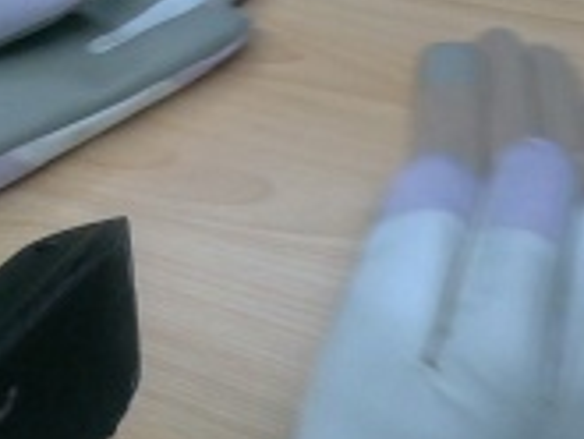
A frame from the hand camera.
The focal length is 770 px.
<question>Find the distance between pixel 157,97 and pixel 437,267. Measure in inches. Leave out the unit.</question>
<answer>5.8</answer>
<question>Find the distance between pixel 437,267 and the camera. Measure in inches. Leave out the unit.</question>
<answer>7.8</answer>
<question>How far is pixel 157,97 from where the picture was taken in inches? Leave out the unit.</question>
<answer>11.8</answer>
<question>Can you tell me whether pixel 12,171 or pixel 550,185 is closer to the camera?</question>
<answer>pixel 550,185</answer>
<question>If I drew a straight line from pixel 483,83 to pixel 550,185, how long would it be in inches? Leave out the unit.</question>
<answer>3.1</answer>
